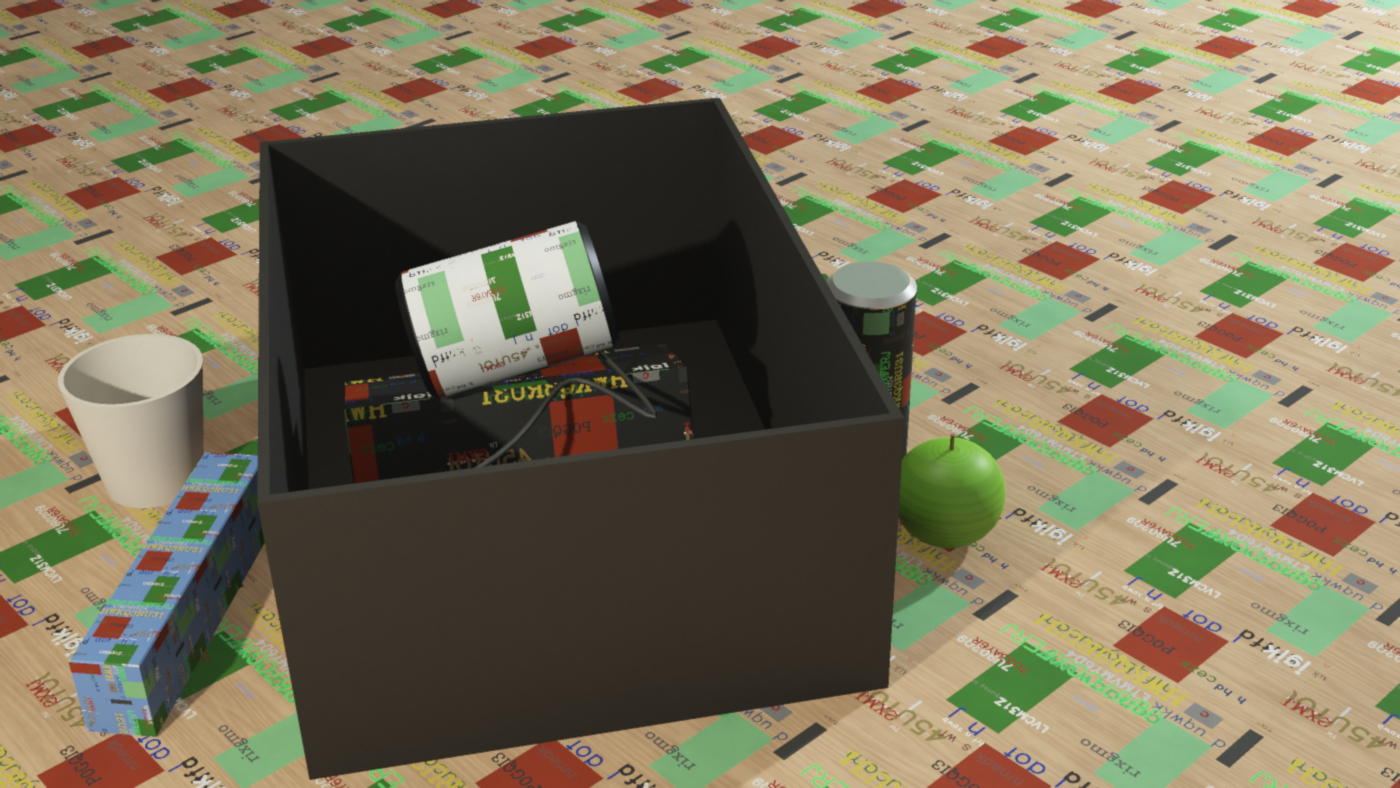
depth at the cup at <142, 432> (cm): 101.5
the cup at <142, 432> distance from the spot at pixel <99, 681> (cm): 19.4
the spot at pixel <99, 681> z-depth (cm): 86.7
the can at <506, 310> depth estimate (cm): 92.9
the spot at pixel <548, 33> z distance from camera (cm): 172.6
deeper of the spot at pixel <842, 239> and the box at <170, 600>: spot at pixel <842, 239>
